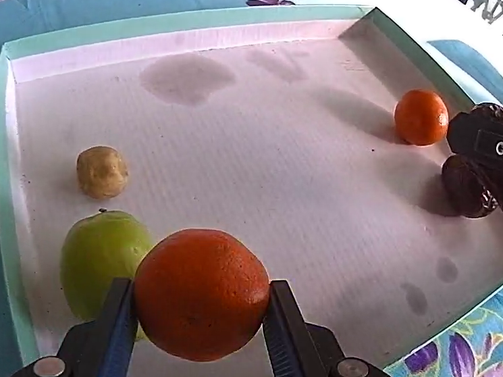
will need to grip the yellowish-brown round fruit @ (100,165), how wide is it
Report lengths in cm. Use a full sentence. The yellowish-brown round fruit @ (100,165) has a width of 2.4 cm.
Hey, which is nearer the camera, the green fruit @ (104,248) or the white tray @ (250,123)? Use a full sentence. The nearer to the camera, of the green fruit @ (104,248) and the white tray @ (250,123), is the green fruit.
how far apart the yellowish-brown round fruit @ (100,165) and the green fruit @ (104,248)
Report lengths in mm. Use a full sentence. The segment joining the yellowish-brown round fruit @ (100,165) and the green fruit @ (104,248) has a length of 52 mm.
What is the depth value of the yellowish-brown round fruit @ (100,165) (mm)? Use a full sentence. Seen from the camera, the yellowish-brown round fruit @ (100,165) lies at a depth of 182 mm.
